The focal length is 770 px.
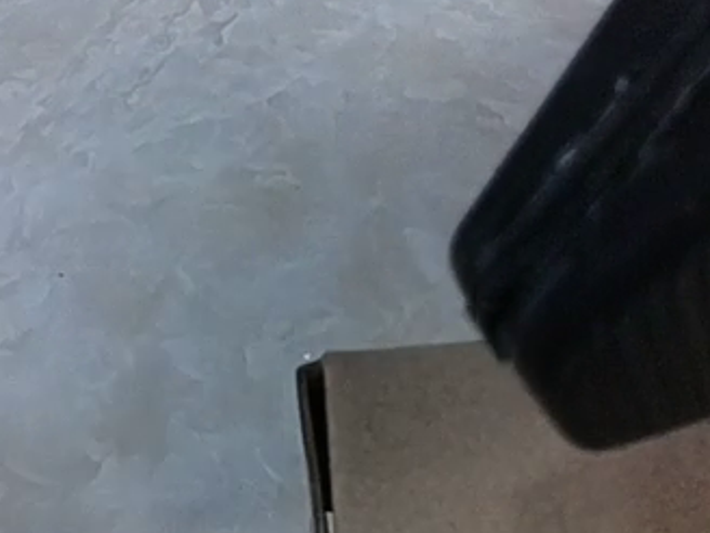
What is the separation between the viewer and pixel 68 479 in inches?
7.49

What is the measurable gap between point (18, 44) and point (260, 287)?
0.206m

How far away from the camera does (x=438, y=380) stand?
3.47 inches

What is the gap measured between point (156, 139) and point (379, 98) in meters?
0.088

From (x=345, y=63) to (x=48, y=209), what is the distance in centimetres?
13.6

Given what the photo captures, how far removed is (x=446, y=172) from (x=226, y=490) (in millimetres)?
137

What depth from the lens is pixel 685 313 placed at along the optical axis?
4.1cm

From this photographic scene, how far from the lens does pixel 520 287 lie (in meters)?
0.041

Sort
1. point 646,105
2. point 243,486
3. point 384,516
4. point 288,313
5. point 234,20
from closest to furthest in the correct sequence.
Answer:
point 646,105, point 384,516, point 243,486, point 288,313, point 234,20

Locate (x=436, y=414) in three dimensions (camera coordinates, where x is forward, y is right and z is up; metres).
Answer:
(0.085, 0.009, -0.017)

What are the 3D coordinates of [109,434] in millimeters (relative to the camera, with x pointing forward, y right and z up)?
(200, -68, -46)

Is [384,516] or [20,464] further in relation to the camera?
[20,464]

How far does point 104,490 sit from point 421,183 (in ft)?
0.481

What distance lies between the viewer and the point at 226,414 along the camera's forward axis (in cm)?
20.4

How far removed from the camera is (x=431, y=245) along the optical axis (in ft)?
0.804

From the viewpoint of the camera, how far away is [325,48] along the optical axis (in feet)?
1.064

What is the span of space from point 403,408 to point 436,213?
0.174 m

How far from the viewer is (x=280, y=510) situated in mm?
186

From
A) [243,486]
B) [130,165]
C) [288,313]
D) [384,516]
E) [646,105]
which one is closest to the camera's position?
[646,105]

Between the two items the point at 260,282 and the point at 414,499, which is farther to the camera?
the point at 260,282

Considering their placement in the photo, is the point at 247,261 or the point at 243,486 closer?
the point at 243,486

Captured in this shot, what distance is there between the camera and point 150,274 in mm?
239

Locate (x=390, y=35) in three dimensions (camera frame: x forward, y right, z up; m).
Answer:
(0.330, 0.016, 0.103)
